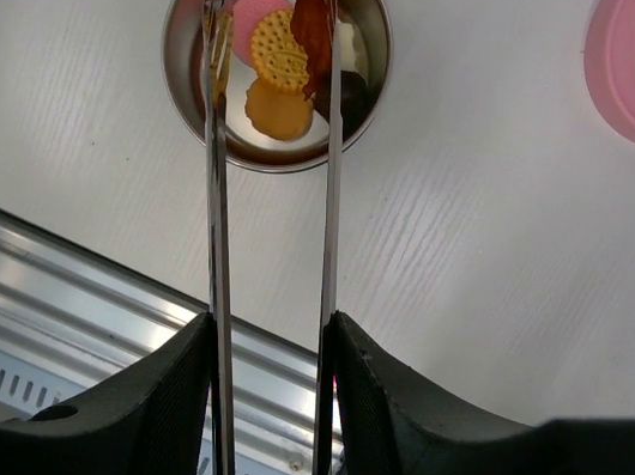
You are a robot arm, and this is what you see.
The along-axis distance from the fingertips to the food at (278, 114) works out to 17 centimeters.
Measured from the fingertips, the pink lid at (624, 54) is 27 centimeters away.
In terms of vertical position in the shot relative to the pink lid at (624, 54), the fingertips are further down.
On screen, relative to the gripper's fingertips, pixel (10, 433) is lower.
